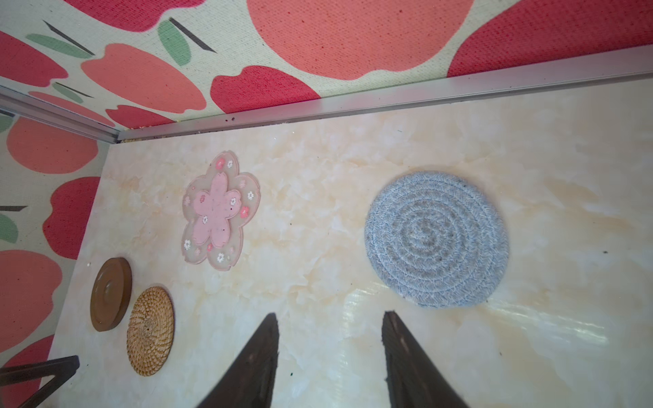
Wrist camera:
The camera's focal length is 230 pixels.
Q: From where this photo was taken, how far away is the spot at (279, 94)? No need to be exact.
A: The camera's distance to the spot at (279, 94) comes out to 32cm.
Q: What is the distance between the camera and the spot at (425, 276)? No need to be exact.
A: The estimated depth of the spot at (425, 276) from the camera is 18cm.
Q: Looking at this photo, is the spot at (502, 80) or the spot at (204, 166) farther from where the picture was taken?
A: Comparing the spot at (204, 166) and the spot at (502, 80), the more distant object is the spot at (204, 166).
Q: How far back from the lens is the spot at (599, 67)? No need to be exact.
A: The photo places the spot at (599, 67) at a depth of 18cm.
